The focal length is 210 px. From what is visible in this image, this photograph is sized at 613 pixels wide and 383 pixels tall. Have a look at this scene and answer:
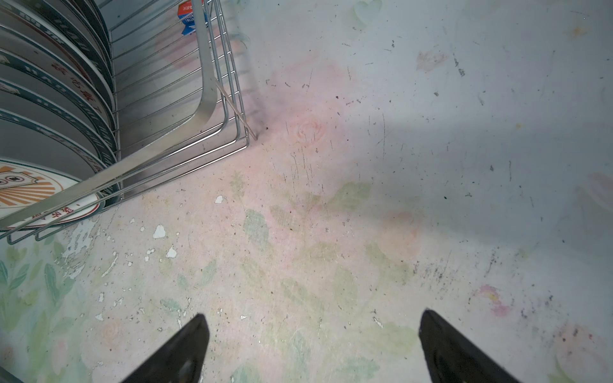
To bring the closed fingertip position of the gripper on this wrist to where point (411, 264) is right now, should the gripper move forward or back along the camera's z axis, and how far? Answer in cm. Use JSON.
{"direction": "forward", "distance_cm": 12.0}

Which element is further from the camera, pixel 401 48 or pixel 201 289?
pixel 201 289

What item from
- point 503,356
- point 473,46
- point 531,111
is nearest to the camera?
point 503,356

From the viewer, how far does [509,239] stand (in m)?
0.197

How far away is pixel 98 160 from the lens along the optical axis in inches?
9.48

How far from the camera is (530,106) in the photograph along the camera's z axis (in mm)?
207

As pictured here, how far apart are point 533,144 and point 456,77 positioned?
9.4cm

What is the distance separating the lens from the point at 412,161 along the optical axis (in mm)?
227

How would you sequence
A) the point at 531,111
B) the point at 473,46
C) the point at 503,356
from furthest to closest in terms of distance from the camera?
the point at 473,46, the point at 531,111, the point at 503,356

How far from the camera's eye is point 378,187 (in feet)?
0.762

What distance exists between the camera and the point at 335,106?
25.9 centimetres

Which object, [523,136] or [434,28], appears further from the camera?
[434,28]

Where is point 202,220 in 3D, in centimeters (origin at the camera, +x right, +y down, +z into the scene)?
(-14.3, 2.5, 28.3)

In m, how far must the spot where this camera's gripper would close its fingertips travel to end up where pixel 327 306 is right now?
0.146

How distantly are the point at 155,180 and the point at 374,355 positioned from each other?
1.146ft

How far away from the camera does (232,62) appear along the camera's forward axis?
12.14 inches

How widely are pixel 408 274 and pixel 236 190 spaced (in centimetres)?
21.8

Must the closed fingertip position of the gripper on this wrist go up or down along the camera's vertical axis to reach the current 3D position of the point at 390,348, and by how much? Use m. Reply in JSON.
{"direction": "down", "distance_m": 0.083}

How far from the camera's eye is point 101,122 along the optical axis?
264 millimetres

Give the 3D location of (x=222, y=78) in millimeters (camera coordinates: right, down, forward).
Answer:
(-128, -162, 307)

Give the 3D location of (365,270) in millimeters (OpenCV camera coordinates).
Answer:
(56, 68, 224)

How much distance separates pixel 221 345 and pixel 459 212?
0.293 meters

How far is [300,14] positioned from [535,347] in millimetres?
421

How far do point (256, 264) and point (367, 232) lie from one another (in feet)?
0.438

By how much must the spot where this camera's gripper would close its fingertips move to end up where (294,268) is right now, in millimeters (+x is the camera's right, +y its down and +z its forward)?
(-18, 21, 149)

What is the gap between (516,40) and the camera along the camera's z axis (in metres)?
0.219
